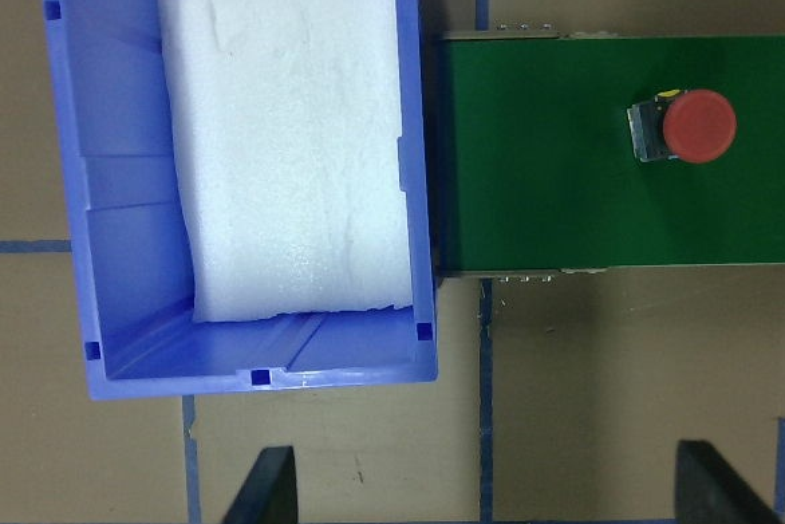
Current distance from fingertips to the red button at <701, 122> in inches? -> 9.7 inches
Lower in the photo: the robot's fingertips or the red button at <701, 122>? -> the robot's fingertips
